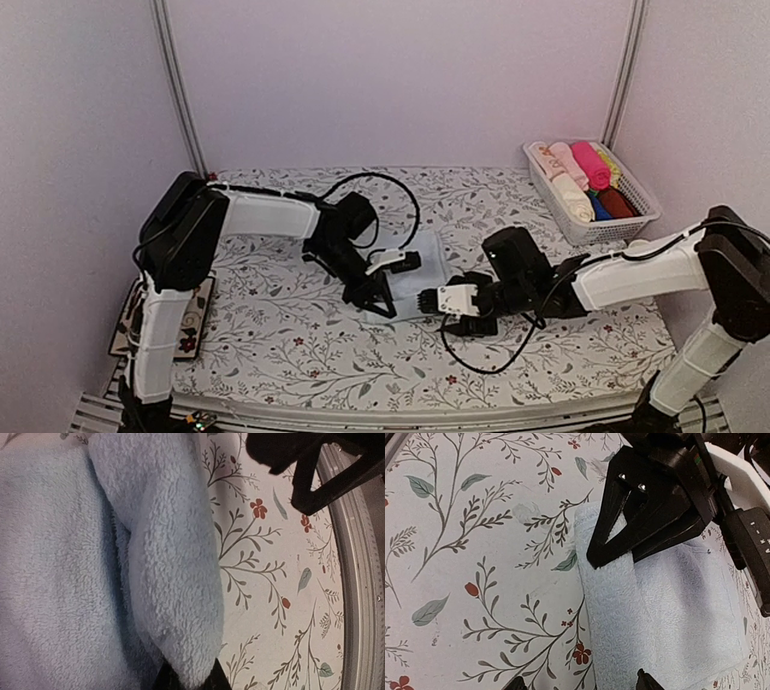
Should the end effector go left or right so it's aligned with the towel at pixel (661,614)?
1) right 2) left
1
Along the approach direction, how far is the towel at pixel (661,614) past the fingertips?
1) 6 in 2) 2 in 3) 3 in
3
